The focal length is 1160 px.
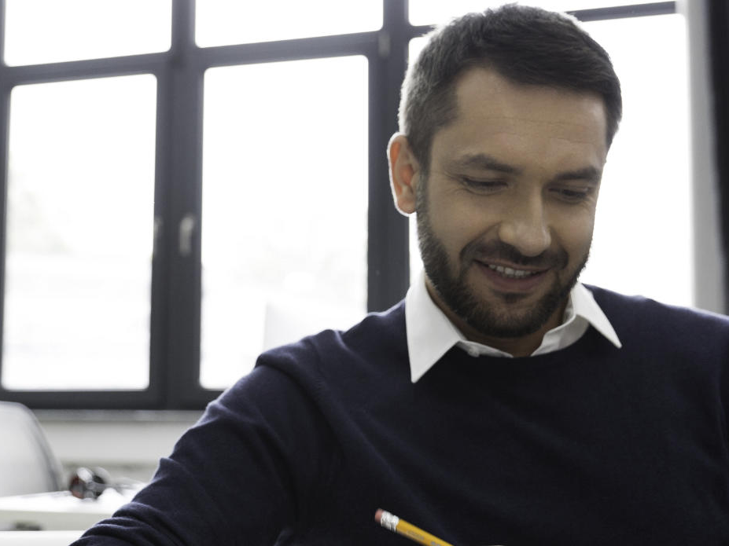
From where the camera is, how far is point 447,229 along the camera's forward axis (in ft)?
3.49

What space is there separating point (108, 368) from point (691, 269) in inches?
79.3

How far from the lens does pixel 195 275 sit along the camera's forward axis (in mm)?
4011

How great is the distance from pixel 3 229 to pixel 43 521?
212 cm

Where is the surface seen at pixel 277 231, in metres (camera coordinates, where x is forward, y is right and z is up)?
(4.00, -0.30, 0.14)

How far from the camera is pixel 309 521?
3.39ft

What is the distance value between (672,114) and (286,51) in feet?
4.28

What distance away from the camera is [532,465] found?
1.03 m

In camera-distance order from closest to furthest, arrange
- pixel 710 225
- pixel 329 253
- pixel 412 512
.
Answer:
pixel 412 512 < pixel 710 225 < pixel 329 253

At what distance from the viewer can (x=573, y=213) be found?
104 cm

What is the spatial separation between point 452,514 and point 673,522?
19cm

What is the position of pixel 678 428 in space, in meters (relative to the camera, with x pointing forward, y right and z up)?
(1.04, 0.28, -0.14)

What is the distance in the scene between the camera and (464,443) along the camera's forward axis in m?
1.04

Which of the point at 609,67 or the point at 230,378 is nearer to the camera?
the point at 609,67

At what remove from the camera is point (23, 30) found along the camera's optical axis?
14.1ft

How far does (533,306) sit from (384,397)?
0.16 metres

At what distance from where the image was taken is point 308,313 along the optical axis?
2070 mm

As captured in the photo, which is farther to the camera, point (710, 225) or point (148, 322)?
point (148, 322)

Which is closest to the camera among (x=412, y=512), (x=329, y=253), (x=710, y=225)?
(x=412, y=512)

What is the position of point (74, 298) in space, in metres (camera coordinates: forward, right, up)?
(4.16, -1.05, -0.09)

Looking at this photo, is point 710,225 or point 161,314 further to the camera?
point 161,314

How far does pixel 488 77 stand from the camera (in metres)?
1.04

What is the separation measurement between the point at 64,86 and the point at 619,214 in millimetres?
2049
